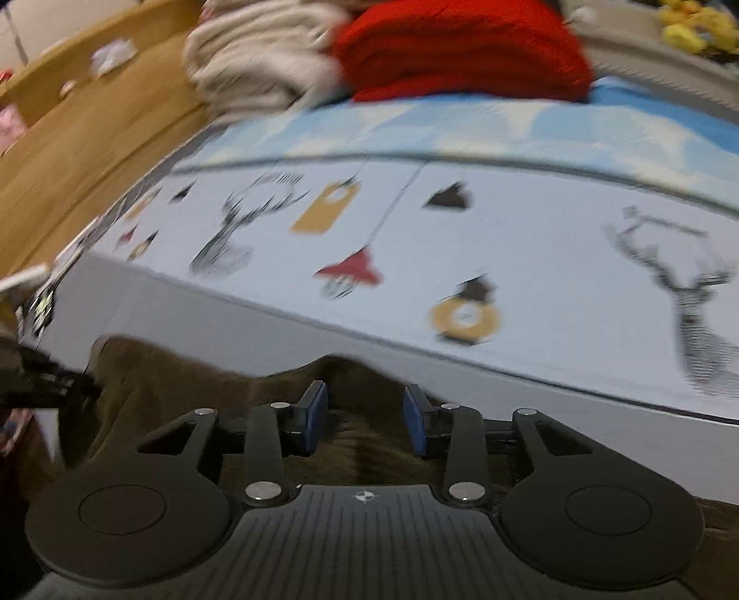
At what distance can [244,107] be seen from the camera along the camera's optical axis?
35.06 inches

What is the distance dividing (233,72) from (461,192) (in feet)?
2.686

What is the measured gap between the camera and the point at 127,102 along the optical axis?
751 millimetres

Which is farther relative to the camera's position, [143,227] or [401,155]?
[143,227]

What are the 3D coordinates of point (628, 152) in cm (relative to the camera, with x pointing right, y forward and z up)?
(42.4, 39.5, 25.6)

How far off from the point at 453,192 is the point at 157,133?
1.030 meters

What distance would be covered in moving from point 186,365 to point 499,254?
1.094 ft

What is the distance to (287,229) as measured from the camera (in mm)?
470

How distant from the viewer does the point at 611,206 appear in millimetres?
341

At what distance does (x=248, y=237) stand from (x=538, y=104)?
1.951 ft

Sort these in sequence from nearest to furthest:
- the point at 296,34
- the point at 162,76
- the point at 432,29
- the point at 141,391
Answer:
the point at 141,391 < the point at 432,29 < the point at 296,34 < the point at 162,76

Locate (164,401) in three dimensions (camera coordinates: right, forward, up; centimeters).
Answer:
(-19.3, 28.1, -8.7)

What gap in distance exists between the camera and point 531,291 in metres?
0.301

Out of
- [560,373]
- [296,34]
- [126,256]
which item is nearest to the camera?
[560,373]

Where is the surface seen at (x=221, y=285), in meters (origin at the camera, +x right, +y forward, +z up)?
(-0.191, 0.429, 0.033)

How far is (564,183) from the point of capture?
1.283 ft

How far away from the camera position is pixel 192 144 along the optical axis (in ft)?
3.147

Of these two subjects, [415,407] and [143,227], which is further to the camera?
[143,227]

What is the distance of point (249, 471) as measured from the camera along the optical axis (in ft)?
0.206

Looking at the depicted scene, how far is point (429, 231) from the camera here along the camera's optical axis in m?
0.391

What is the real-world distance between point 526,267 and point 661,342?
0.157 meters

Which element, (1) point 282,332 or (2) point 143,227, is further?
(2) point 143,227

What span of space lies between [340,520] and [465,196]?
1.423 ft
